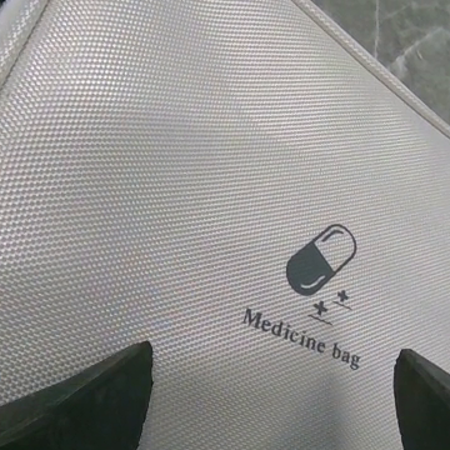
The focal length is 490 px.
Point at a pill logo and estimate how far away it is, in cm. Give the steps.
Pixel: (323, 258)
Edges: (306, 244), (334, 274)
Size in the image = sqrt((334 - 306)^2 + (274 - 244)^2) = 41 px
Physical size: about 1.6 cm
Distance = focal length * physical size / size in the image = 490 * 1.6 / 41 = 19.1 cm
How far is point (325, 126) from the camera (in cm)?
20.0
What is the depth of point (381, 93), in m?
0.223
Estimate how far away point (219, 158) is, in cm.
16.9
